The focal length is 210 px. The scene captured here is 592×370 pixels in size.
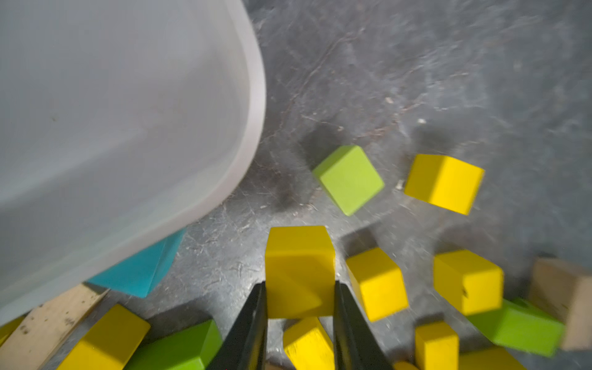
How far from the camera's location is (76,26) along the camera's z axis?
0.391 ft

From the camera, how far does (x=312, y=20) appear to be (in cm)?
13.6

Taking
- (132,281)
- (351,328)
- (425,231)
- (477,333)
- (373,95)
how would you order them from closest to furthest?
(351,328) < (132,281) < (373,95) < (425,231) < (477,333)

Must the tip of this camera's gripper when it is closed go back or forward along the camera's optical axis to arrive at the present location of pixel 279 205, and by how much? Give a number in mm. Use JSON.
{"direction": "forward", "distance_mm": 54}

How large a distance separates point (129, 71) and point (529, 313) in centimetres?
32.3

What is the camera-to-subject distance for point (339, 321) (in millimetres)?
77

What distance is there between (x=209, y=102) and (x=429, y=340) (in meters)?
0.24

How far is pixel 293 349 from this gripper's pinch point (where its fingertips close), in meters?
0.09

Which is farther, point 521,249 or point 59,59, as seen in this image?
point 521,249

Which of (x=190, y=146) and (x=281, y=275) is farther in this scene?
(x=190, y=146)

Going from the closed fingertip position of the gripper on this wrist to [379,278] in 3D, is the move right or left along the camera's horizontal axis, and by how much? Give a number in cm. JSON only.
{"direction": "right", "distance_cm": 5.3}

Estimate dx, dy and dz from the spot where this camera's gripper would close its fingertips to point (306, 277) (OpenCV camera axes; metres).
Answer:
(0.003, -0.012, -0.009)

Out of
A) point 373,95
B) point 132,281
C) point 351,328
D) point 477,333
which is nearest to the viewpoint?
point 351,328

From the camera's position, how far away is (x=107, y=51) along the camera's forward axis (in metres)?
0.12

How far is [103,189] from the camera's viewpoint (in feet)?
0.43

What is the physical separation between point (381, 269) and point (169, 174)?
15.4 centimetres

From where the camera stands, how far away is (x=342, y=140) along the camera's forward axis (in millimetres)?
149

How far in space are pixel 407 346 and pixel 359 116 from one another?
0.19 metres

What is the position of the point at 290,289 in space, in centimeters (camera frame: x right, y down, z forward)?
(-0.3, 4.3, 8.7)

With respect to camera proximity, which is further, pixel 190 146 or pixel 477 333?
pixel 477 333

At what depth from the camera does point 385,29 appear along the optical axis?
0.467 ft

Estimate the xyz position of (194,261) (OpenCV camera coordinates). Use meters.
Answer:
(-0.074, 0.055, 0.147)

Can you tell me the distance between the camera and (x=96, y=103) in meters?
0.12

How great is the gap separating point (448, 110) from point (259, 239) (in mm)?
168

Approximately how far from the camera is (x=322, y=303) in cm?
8.8

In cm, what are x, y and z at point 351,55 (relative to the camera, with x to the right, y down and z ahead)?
(3.6, -8.0, 14.2)

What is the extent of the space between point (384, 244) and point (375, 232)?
0.044 feet
